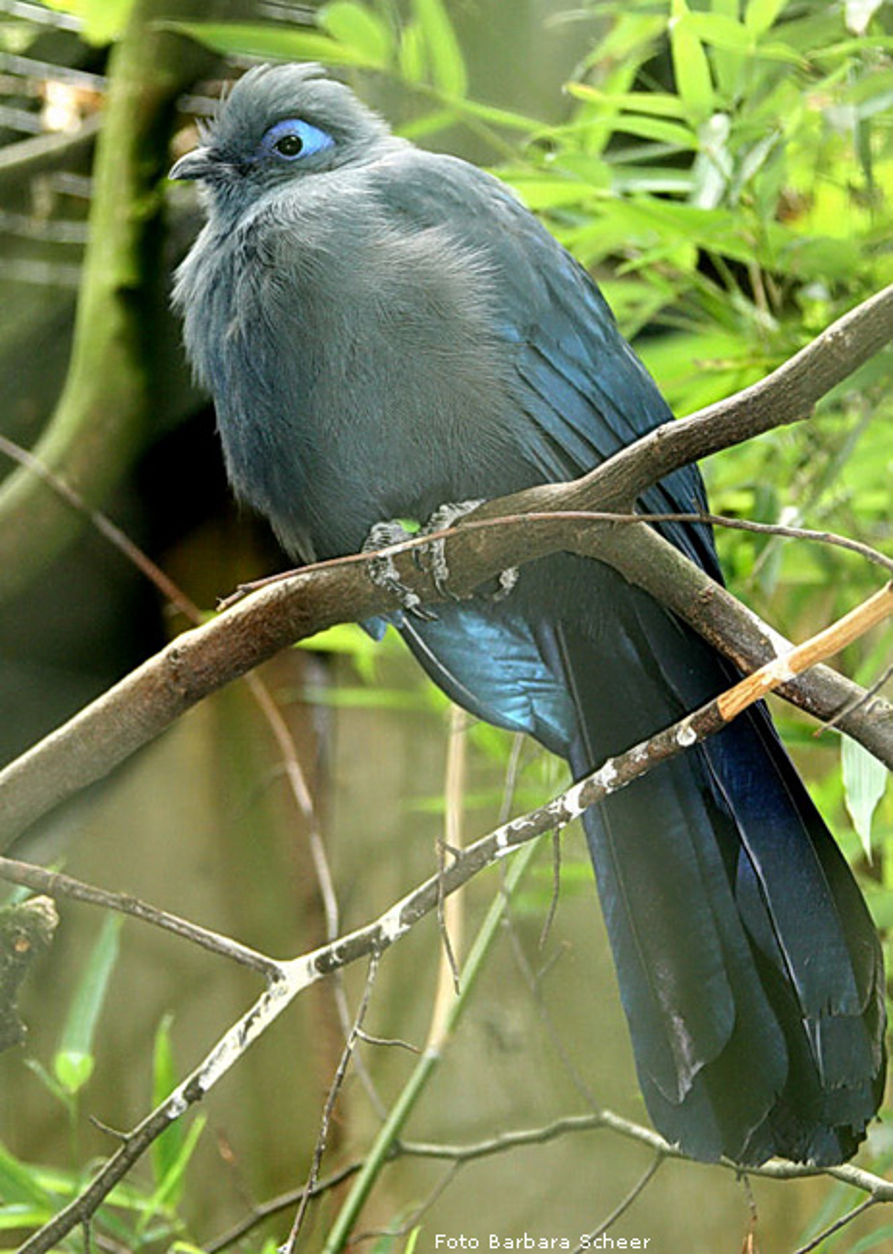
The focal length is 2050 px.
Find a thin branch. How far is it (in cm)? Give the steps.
Pixel: (332, 1104)
Edges: (290, 1251), (375, 954)
Size in the image = √((375 − 290)² + (1251 − 954)²) = 309 px
True size ≈ 11.3 cm
Distance = focal length × true size / size in the image = 2050 × 11.3 / 309 = 75.0 cm
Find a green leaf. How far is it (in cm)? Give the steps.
Pixel: (269, 43)
Edges: (159, 24), (375, 66)
Size in the image = √((375 − 159)² + (66 − 24)²) = 220 px
True size ≈ 9.7 cm
Distance = focal length × true size / size in the image = 2050 × 9.7 / 220 = 90.4 cm
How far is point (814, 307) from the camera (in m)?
0.946
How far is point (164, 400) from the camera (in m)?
1.087
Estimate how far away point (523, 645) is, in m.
0.934
